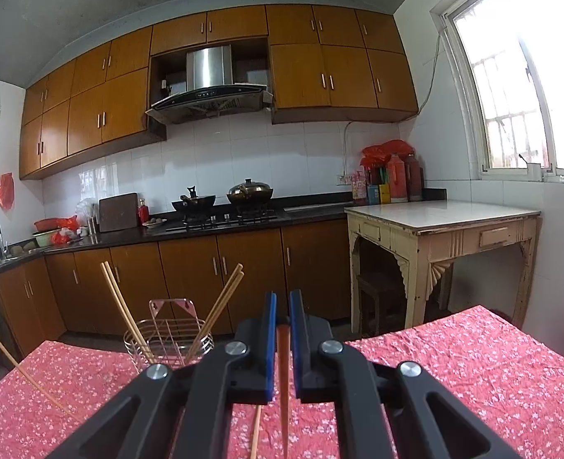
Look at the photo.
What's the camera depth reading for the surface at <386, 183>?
~179 cm
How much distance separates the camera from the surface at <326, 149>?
~196 cm
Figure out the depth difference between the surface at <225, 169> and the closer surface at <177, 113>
~32 cm
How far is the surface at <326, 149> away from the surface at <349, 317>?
~129 cm
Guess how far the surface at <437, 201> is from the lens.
~142 cm
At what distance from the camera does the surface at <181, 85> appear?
~178 cm
